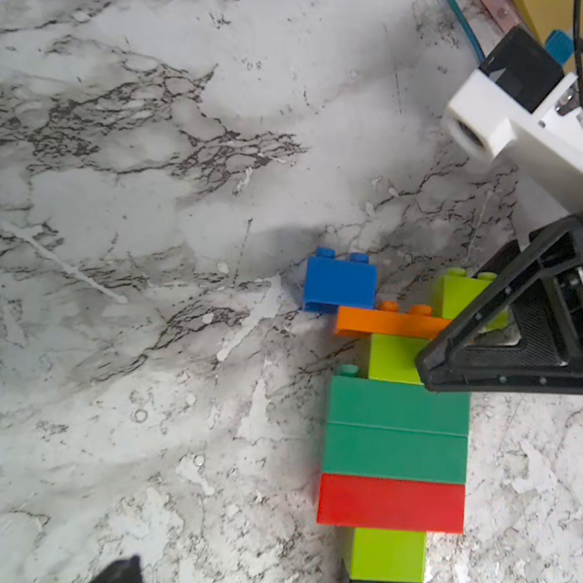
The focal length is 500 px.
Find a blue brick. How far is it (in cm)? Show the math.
Position in the image: (340, 283)
Endpoints: (305, 280), (377, 280)
Apparent size = 377 − 305 = 72 px
True size ≈ 3.3 cm
Depth = focal length × true size ÷ apparent size = 500 × 3.3 ÷ 72 = 22.9 cm
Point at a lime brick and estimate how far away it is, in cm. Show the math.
Position in the image: (384, 553)
Endpoints: (347, 553), (425, 558)
Apparent size = √((425 − 347)² + (558 − 553)²) = 78 px
True size ≈ 3.4 cm
Depth = focal length × true size ÷ apparent size = 500 × 3.4 ÷ 78 = 21.8 cm
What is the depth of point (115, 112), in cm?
22.2
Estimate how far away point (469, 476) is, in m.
0.269
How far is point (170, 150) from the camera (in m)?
0.230
